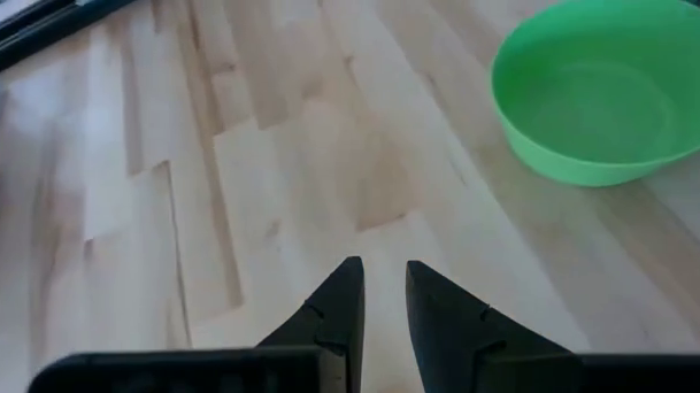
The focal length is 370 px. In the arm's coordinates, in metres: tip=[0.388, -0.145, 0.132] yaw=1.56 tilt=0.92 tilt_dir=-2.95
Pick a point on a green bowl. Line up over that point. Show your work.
Green bowl: pixel (605, 76)
Where the gripper would land: (426, 350)
Gap right in the image ~ 0.134 m
Gap up in the image ~ 0.159 m
Image right, in the arm's axes = (cos(yaw), sin(yaw)) = (cos(1.56), sin(1.56)) = (0.011, 1.000)
Image up, in the arm's axes = (-sin(yaw), cos(yaw)) = (-1.000, 0.011)
Move = gap right * image right + gap up * image up = 0.134 * (0.011, 1.000) + 0.159 * (-1.000, 0.011) = (-0.158, 0.136) m
Target = tip + move = (0.388, -0.145) + (-0.158, 0.136) = (0.230, -0.009) m
Distance to move = sqrt((-0.158)**2 + 0.136**2) = 0.208 m
Lined up before moving (within 0.02 m)? 0.208 >= 0.02, so no
